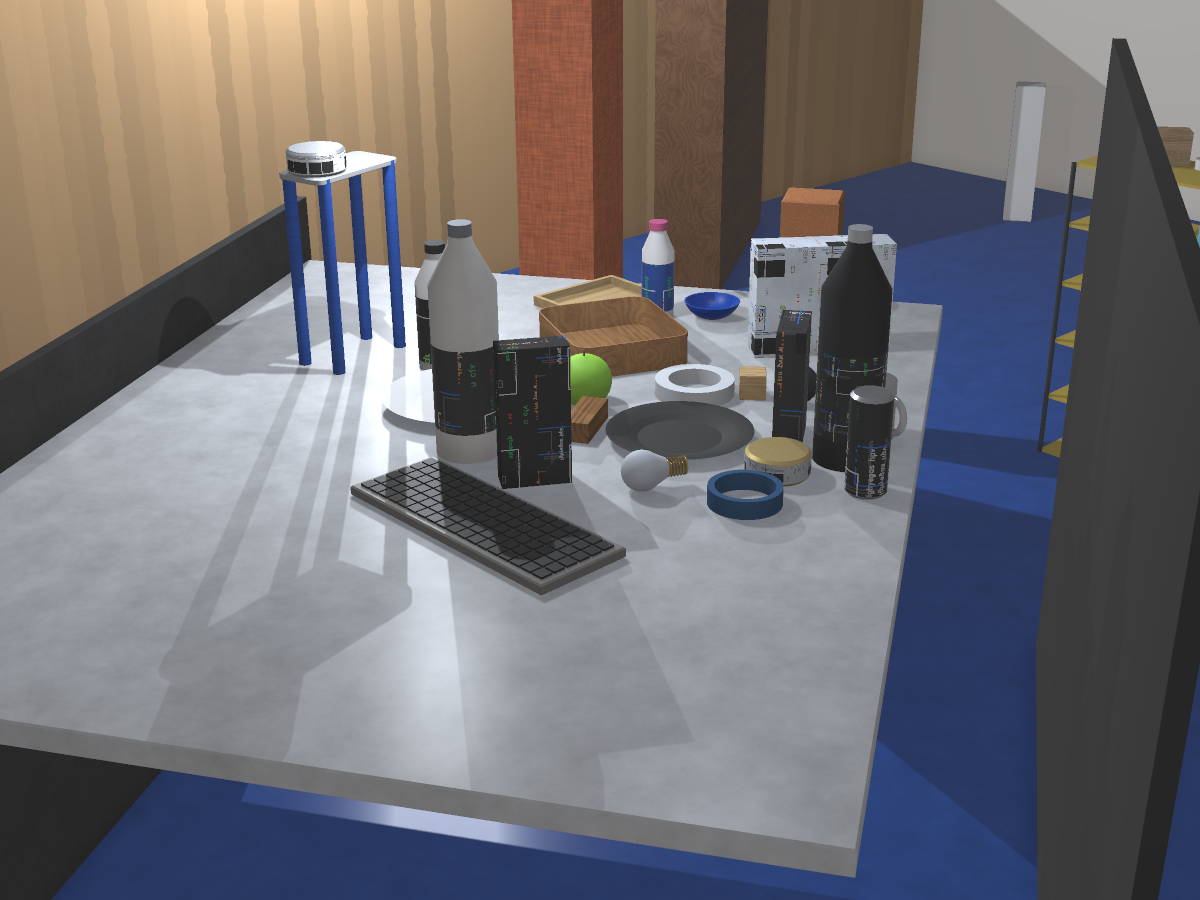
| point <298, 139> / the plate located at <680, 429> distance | 2.50 m |
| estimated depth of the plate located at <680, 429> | 2.10 m |
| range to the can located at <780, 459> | 1.93 m |
